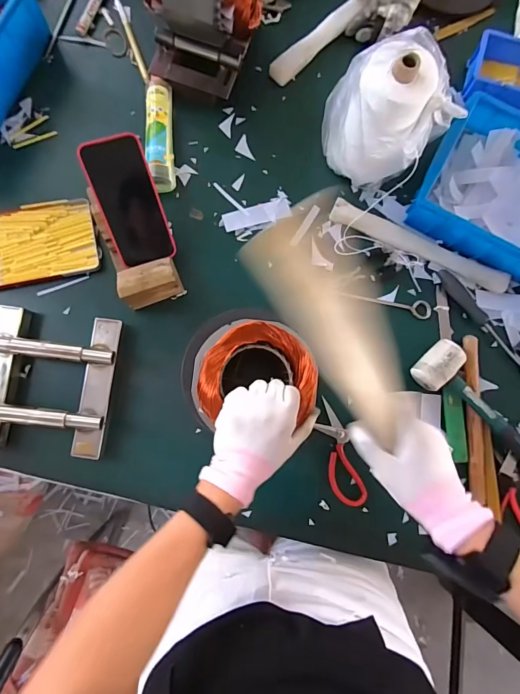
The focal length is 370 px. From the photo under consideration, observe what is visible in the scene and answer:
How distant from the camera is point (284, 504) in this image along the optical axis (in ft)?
1.753

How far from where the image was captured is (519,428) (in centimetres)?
55.2

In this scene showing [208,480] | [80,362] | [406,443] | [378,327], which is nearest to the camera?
[406,443]

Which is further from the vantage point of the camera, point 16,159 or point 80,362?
point 16,159

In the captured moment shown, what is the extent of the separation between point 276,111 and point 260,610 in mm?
701

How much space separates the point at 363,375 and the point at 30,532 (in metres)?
1.259

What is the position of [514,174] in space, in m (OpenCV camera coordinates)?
(0.399, -0.271, 0.574)

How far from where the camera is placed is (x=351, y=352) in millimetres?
353

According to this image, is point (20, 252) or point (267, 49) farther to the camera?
point (267, 49)

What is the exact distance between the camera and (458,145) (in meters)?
0.585

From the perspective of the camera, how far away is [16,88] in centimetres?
57.4

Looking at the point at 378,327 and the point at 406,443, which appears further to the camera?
the point at 378,327

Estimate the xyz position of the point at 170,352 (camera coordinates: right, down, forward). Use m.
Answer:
(-0.139, 0.008, 0.568)

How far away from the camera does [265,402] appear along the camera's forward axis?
0.393 meters

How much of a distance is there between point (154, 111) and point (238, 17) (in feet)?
0.562

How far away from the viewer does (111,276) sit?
1.817ft

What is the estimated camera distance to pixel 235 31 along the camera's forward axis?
518mm

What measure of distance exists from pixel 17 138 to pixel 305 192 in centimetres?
46.6

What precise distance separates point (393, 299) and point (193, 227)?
0.338 m

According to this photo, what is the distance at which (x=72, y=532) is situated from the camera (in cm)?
113.7

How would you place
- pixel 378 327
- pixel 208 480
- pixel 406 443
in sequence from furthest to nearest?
1. pixel 378 327
2. pixel 208 480
3. pixel 406 443

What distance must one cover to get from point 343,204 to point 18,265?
50.6cm

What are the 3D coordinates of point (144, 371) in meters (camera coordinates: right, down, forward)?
(-0.175, 0.037, 0.555)
